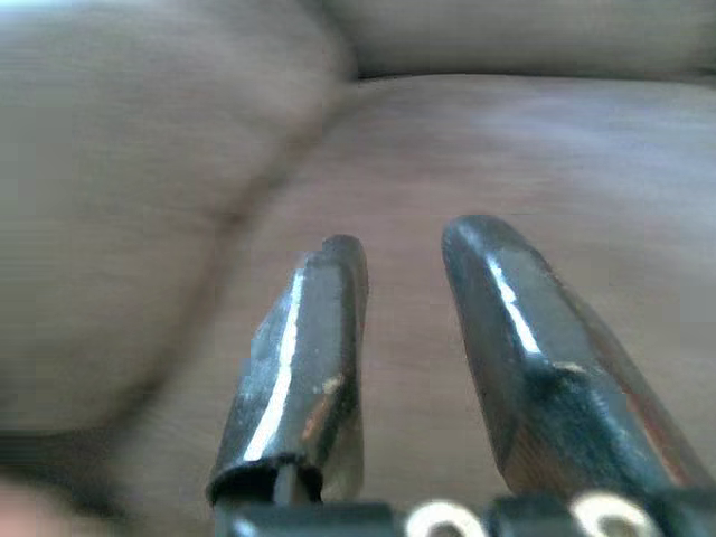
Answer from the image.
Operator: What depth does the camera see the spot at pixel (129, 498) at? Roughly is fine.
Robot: 25 cm
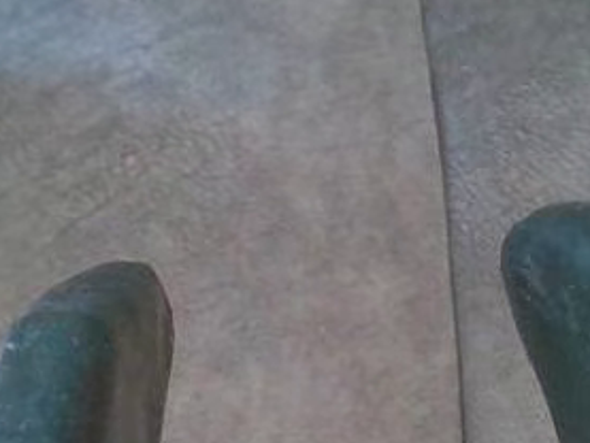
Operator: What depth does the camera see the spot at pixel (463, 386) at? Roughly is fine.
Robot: 31 cm
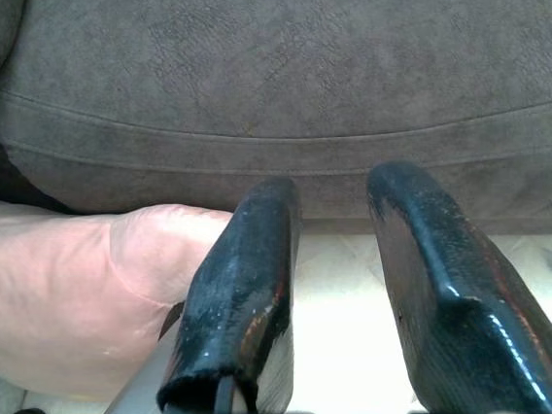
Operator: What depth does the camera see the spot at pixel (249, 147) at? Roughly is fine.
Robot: 32 cm
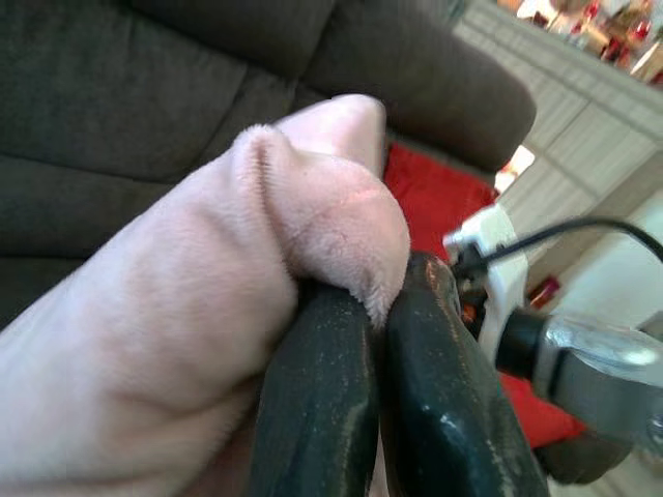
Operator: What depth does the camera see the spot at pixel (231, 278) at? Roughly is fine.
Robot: 7 cm
